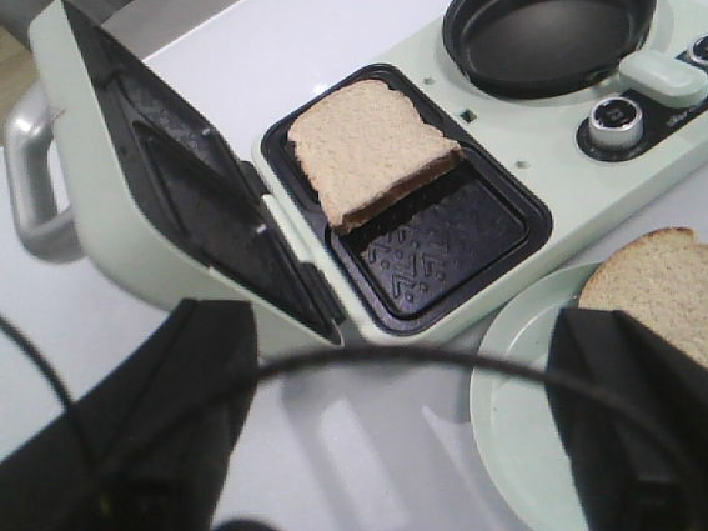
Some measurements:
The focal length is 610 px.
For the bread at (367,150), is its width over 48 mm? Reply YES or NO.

YES

